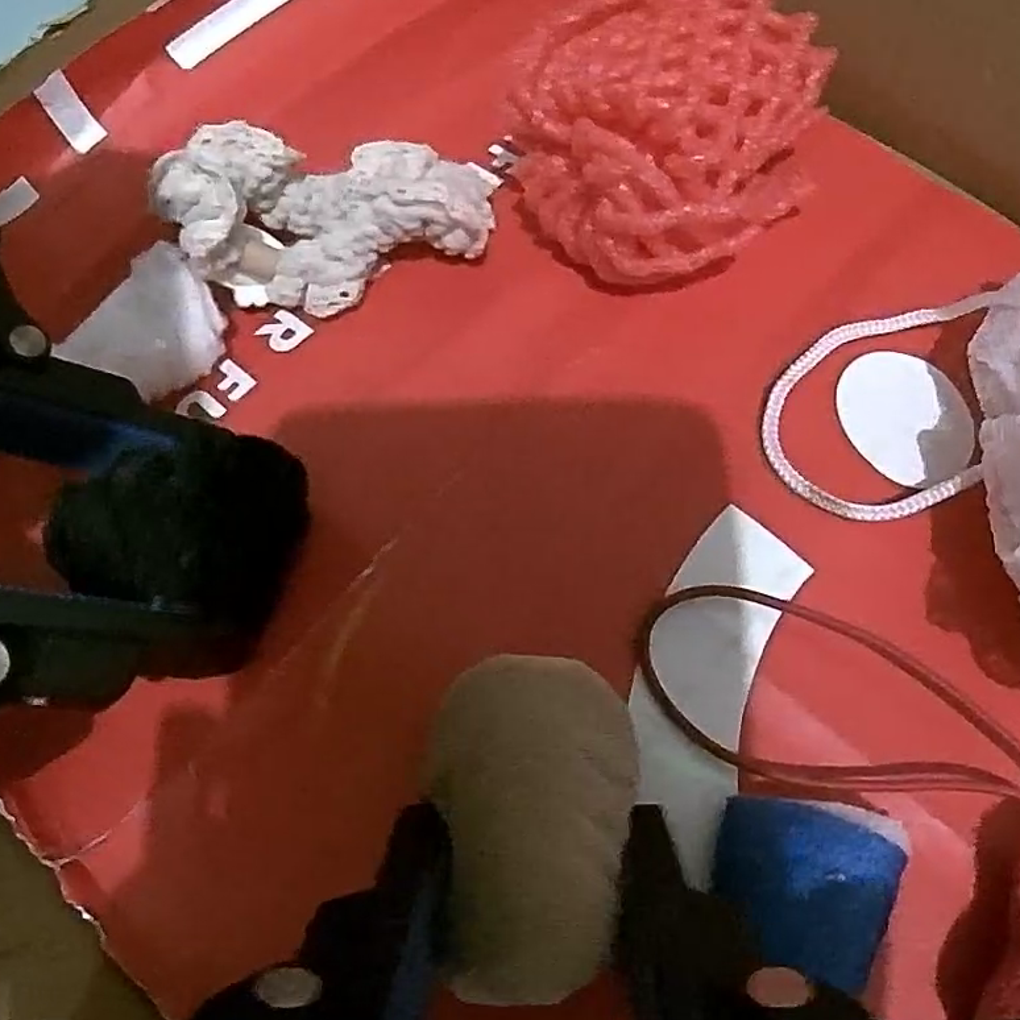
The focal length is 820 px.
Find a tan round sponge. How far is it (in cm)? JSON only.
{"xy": [534, 768], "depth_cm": 10.6}
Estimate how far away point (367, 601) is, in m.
0.146
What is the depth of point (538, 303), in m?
0.164
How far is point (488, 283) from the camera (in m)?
0.167
